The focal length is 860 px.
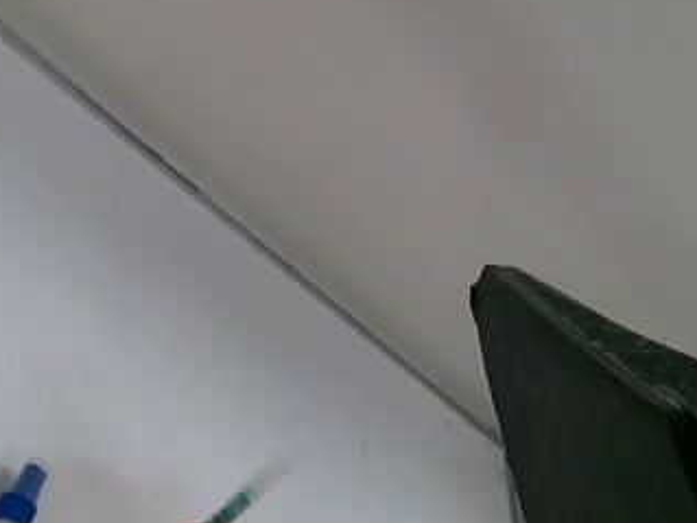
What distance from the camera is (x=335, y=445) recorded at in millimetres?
745

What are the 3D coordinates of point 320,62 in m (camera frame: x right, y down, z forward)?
(-0.022, -0.150, 0.637)

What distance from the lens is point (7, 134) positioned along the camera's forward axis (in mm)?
563

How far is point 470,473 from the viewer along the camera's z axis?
0.928 metres

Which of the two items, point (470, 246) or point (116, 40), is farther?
point (470, 246)

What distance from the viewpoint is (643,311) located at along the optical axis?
850 millimetres

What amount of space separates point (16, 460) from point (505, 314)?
16.22 inches

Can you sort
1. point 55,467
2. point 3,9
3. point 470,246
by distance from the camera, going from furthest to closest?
point 470,246 → point 3,9 → point 55,467

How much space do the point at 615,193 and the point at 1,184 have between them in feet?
1.595

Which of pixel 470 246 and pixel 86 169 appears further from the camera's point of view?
pixel 470 246

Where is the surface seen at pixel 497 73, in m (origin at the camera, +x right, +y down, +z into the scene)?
(0.109, -0.140, 0.641)

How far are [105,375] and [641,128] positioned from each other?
0.439 meters

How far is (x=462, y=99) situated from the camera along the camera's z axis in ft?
2.164

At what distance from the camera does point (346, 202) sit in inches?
29.47

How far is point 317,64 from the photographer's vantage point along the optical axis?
639mm

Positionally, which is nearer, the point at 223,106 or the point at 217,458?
the point at 217,458

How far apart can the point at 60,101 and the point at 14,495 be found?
11.93 inches

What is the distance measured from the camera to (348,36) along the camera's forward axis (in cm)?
61.7

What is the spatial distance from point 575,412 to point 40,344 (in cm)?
46.6

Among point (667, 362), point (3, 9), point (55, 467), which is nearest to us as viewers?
point (667, 362)

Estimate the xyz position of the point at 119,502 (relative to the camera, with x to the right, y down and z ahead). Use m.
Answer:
(-0.142, 0.148, 0.529)

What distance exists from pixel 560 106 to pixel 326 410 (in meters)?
0.318

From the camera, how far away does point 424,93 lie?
0.657 m
